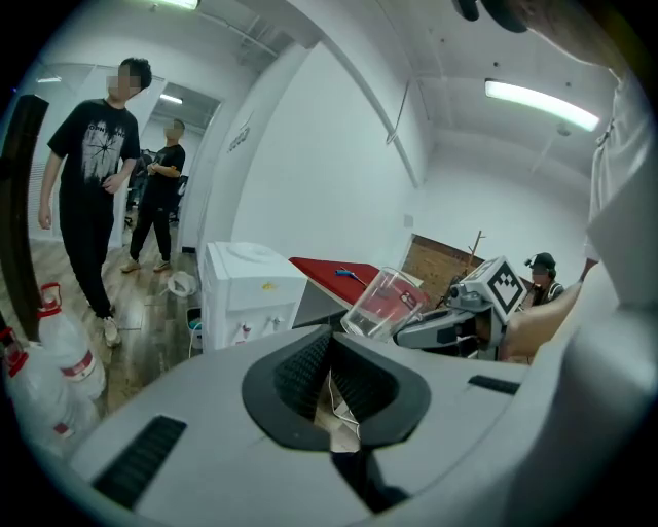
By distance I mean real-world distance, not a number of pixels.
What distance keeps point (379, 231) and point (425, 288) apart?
56.80 inches

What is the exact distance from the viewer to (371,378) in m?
0.066

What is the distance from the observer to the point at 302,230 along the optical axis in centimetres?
98.6

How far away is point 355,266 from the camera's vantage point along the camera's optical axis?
1.455 metres

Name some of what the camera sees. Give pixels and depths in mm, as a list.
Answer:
- cup (382,302): 178 mm

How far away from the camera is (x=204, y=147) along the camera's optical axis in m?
1.539

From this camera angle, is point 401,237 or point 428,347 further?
point 401,237

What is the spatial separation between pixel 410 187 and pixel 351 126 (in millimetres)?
1561

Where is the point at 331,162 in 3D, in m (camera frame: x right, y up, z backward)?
(0.014, 0.660, -0.928)

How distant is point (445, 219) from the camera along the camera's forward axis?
6.810 feet

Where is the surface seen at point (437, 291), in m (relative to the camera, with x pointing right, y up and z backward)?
(1.788, -0.504, -2.245)

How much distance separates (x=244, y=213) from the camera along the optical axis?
0.684m

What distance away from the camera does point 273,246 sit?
2.890 feet

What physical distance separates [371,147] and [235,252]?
4.456 feet

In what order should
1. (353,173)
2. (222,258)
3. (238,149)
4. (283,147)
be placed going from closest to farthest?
(222,258), (283,147), (238,149), (353,173)

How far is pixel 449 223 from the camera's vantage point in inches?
80.36

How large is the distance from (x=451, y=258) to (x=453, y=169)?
4.889ft

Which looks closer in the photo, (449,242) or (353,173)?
(353,173)
